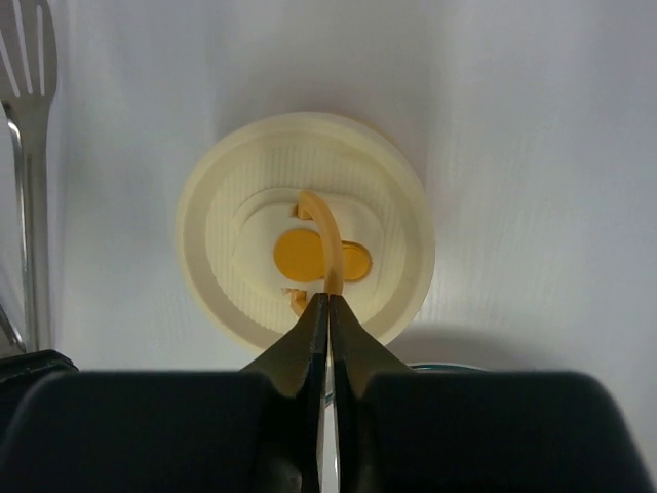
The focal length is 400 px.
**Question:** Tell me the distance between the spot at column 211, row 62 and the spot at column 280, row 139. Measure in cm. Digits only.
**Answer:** 9.0

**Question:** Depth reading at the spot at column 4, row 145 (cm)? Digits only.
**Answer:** 25.1

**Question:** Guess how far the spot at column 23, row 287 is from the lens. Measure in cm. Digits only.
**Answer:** 28.3

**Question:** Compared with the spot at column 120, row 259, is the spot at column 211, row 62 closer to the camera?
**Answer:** yes

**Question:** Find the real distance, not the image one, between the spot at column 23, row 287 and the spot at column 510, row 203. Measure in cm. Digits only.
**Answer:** 32.8

